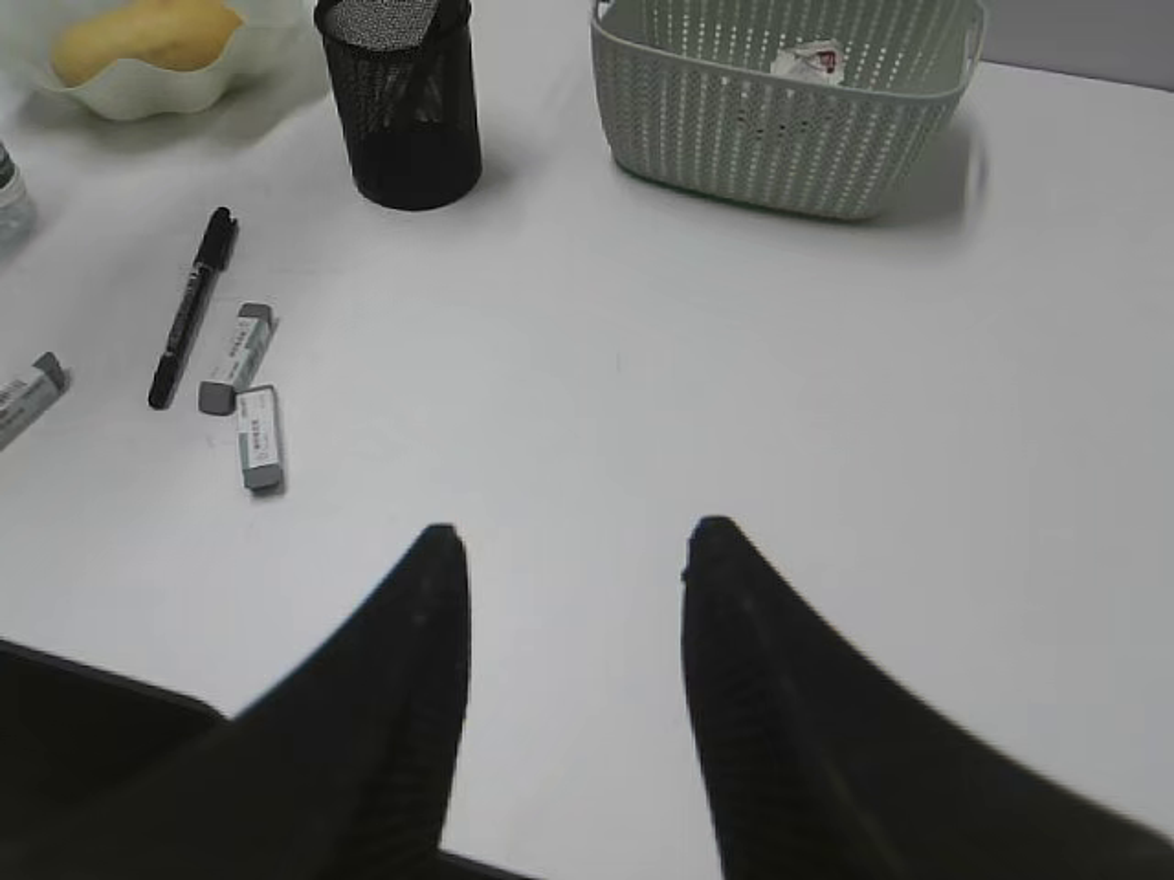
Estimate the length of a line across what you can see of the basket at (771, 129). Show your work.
True size: about 18.5 cm
Opposite edges: (598, 110), (954, 110)
Size in the image = 954 - 598 = 356 px
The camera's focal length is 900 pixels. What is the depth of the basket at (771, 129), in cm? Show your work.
Distance from the camera = focal length * true size / size in the image = 900 * 18.5 / 356 = 46.8 cm
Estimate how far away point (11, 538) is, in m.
0.376
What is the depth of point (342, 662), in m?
0.084
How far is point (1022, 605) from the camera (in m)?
0.361
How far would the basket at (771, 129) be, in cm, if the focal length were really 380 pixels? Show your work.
Distance from the camera = focal length * true size / size in the image = 380 * 18.5 / 356 = 19.7 cm
